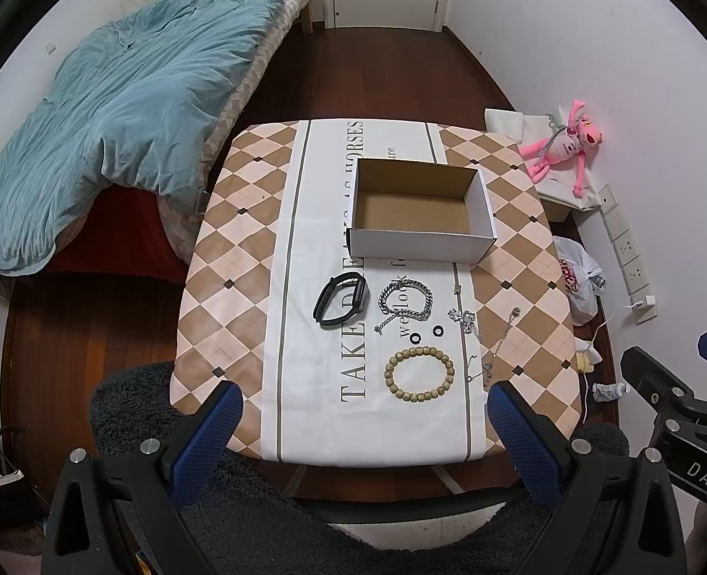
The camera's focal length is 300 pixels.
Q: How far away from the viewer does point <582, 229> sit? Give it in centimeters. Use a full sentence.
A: Seen from the camera, point <582, 229> lies at a depth of 81.8 centimetres.
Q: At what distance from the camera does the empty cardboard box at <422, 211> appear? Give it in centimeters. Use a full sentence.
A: The camera sees the empty cardboard box at <422, 211> at a depth of 42.5 centimetres.
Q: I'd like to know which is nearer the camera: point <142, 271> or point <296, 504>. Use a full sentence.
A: Between point <142, 271> and point <296, 504>, the lens is nearest to point <296, 504>.
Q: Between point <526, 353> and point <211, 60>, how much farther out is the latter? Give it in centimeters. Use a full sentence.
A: The difference in camera distance, point <211, 60> minus point <526, 353>, is 13.0 centimetres.
